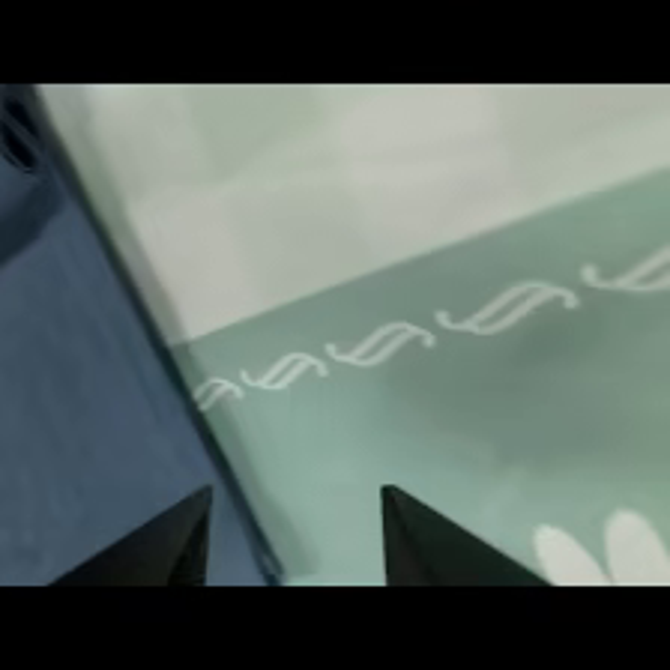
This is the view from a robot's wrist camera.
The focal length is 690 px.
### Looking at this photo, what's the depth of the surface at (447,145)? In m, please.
0.164 metres

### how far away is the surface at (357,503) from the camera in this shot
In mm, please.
220 millimetres

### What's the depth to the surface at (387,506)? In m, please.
0.185 metres

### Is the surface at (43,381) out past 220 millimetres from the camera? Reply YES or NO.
YES

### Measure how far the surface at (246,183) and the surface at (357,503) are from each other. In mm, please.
105 millimetres

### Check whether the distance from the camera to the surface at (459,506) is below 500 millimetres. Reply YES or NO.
YES

